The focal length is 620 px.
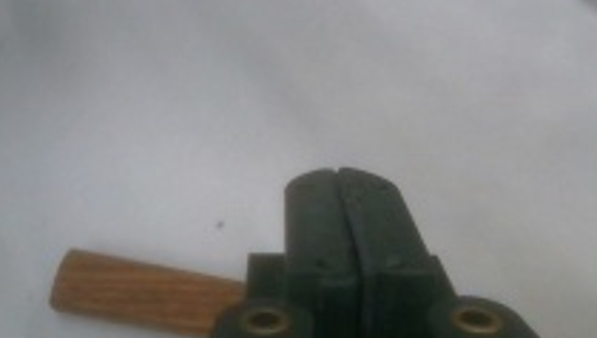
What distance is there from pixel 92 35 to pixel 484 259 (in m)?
0.14

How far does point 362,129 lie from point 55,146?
0.09 m

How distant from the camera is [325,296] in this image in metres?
0.07

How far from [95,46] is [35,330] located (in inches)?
3.69

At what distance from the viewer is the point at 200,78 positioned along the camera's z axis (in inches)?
7.51

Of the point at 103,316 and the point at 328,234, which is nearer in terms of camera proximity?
the point at 328,234

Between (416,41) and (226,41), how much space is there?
0.06 m

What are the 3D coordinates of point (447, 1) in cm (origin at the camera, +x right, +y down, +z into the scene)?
(4.5, -5.0, 18.7)

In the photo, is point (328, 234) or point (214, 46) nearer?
point (328, 234)

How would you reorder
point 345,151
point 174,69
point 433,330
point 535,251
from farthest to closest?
1. point 174,69
2. point 345,151
3. point 535,251
4. point 433,330

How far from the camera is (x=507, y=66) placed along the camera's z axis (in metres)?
0.17

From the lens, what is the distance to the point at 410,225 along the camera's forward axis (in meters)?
0.09

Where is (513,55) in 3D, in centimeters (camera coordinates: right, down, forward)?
(6.0, -3.2, 17.5)

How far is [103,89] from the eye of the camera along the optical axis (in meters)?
0.20

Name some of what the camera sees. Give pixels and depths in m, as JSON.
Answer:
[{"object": "wooden handle", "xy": [132, 293], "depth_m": 0.153}]

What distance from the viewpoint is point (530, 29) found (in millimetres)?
178

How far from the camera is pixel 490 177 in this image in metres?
0.16

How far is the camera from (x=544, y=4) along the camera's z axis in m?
0.18
